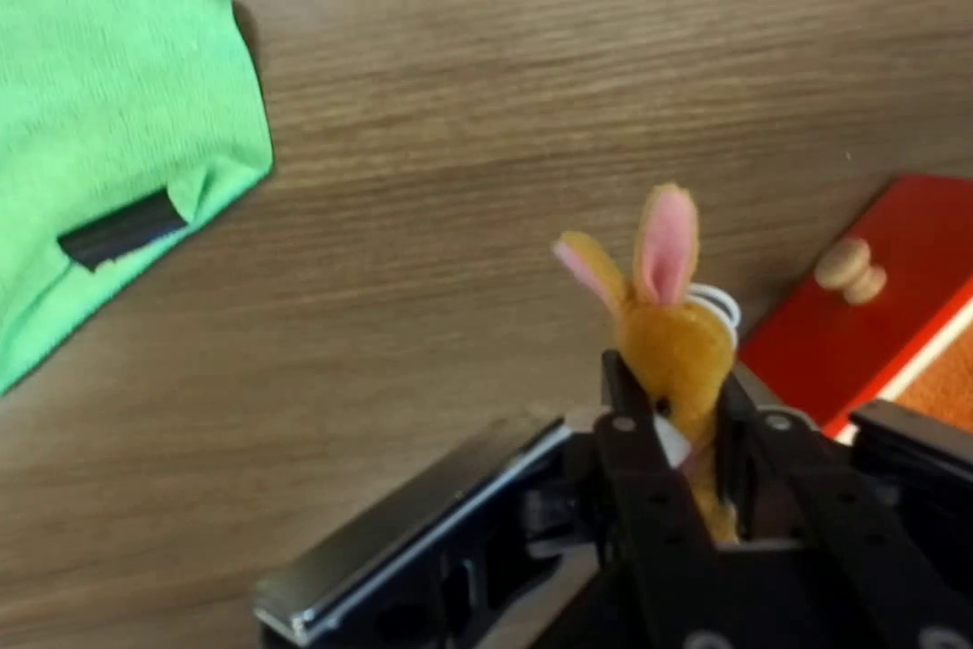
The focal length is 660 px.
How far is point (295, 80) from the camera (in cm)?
27.6
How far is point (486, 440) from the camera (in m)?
0.122
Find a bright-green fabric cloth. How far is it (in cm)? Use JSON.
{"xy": [118, 107], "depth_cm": 26.5}
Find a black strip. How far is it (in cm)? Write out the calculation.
Location: (123, 229)
Endpoints: (69, 256), (174, 206)
Span in pixels = sqrt((174 - 69)**2 + (256 - 206)**2) = 116 px
True span ~ 4.9 cm
Distance from the camera = focal length * true span / span in pixels = 660 * 4.9 / 116 = 27.9 cm
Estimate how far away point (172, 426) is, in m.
0.317
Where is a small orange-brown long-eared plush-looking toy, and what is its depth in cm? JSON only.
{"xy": [674, 347], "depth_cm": 14.8}
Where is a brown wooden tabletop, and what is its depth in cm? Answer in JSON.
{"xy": [388, 351], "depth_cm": 31.8}
